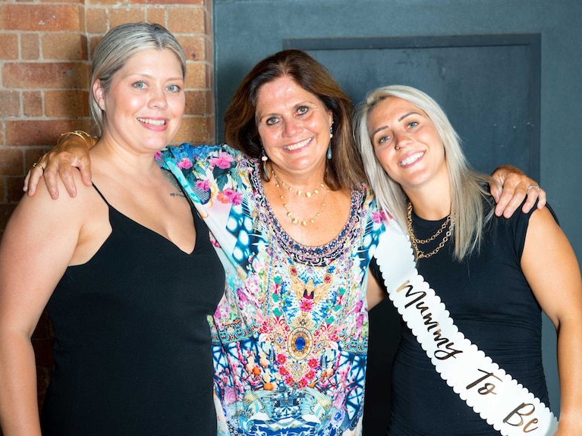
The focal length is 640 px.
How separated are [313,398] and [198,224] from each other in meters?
0.63

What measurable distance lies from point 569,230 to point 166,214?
1865mm

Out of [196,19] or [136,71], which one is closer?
[136,71]

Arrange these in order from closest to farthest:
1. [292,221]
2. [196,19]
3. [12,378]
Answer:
[12,378], [292,221], [196,19]

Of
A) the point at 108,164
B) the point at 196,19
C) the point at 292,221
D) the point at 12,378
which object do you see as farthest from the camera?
the point at 196,19

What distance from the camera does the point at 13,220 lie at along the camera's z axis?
4.57 ft

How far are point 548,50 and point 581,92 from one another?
0.73 feet

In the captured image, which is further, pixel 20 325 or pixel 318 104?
pixel 318 104

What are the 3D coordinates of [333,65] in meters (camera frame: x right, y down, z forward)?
(0.18, -0.65, 2.74)

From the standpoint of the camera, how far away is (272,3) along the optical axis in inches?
106

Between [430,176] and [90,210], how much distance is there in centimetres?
95

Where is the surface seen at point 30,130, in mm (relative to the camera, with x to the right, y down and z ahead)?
(-954, -323, 2330)

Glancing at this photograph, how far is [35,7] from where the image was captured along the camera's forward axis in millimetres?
2287

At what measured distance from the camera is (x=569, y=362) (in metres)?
1.66

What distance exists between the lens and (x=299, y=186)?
206 centimetres

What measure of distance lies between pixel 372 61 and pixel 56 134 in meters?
1.32

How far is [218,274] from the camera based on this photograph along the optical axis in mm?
1707

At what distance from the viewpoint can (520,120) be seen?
2.73 metres

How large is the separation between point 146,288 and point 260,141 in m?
0.75

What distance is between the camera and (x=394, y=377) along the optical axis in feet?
6.16

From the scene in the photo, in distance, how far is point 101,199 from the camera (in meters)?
1.49

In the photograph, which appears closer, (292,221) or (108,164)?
(108,164)

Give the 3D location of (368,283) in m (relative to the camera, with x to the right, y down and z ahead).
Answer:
(0.25, 0.21, 2.07)
